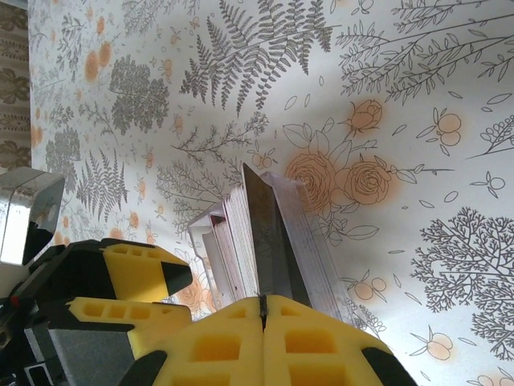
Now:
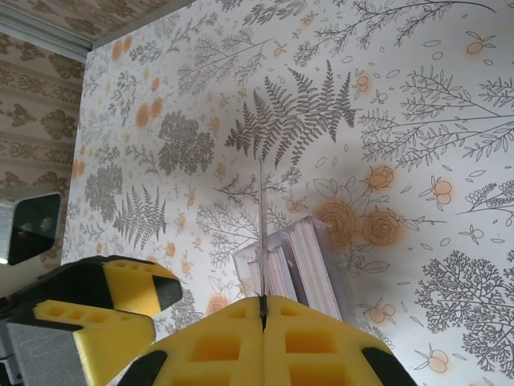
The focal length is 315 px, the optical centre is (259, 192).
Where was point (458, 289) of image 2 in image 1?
[468, 257]
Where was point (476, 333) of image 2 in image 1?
[491, 313]
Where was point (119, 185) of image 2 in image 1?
[77, 150]
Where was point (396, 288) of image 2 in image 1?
[387, 258]
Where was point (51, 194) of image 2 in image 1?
moved
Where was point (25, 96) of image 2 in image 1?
out of view
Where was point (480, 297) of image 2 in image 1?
[498, 267]
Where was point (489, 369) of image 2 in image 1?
[506, 357]
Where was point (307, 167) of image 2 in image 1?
[274, 111]
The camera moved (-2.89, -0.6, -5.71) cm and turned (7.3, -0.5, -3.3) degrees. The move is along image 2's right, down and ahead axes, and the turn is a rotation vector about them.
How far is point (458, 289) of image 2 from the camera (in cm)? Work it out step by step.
In image 1: (468, 257)
Lens distortion: small
Without the rotation = (468, 257) rotated by (-7.3, 0.5, 3.3) degrees = (475, 313)
Disparity in y = 313 − 289 = 24 px
Pixels from centre = 313 − 192 = 121 px
Depth = (focal length × move down − pixels from centre × move ahead) / disparity = (315 × (-0.6) − 121 × (-5.71)) / 24 = (-189 − (-690.91)) / 24 = 501.91 / 24 = 20.9 cm
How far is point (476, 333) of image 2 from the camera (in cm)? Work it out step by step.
In image 1: (491, 313)
Lens distortion: small
Without the rotation = (491, 313) rotated by (-7.3, 0.5, 3.3) degrees = (501, 377)
Disparity in y = 377 − 333 = 44 px
Pixels from centre = 377 − 192 = 185 px
Depth = (focal length × move down − pixels from centre × move ahead) / disparity = (315 × (-0.6) − 185 × (-5.71)) / 44 = (-189 − (-1056.35)) / 44 = 867.35 / 44 = 19.7 cm
